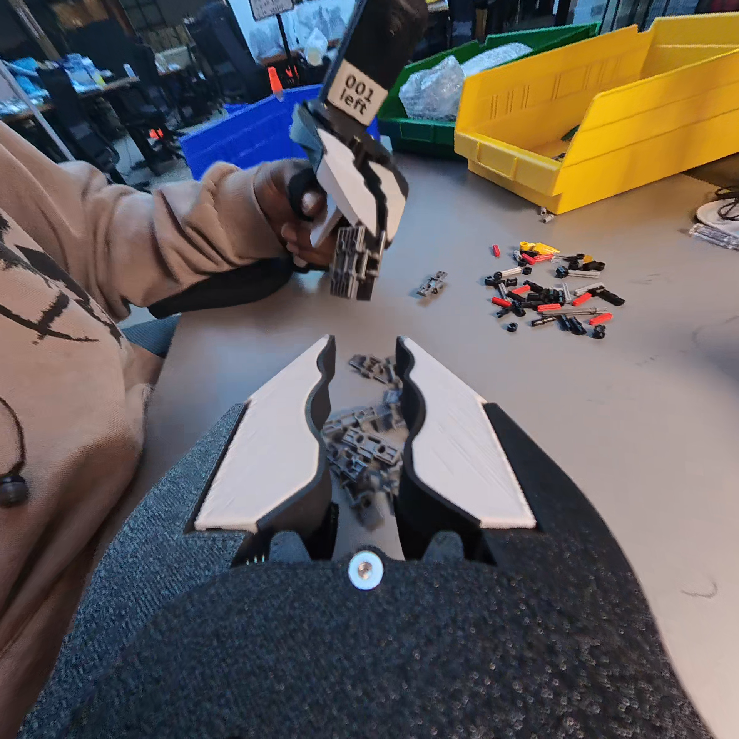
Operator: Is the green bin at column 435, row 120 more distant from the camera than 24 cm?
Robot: yep
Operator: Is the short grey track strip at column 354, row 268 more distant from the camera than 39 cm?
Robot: nope
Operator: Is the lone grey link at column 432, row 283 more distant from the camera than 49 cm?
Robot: nope
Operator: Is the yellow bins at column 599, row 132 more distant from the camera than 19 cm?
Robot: yep
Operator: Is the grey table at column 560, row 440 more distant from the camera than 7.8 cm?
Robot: yep
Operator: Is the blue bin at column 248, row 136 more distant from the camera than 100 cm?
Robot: nope
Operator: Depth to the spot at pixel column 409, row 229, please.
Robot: approximately 37.7 cm
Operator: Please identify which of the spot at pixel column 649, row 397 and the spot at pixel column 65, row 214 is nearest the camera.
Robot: the spot at pixel column 649, row 397
